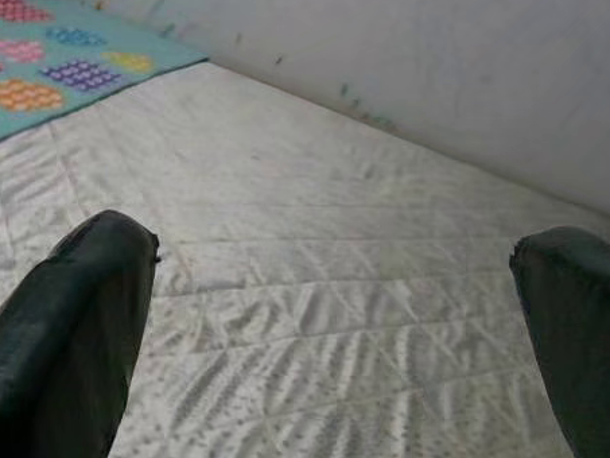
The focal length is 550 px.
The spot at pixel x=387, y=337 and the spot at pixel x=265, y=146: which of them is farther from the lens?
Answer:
The spot at pixel x=265, y=146
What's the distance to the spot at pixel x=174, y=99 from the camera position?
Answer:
112.1 cm
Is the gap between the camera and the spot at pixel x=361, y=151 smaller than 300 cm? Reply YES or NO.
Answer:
YES
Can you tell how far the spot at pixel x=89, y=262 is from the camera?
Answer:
7.6 cm
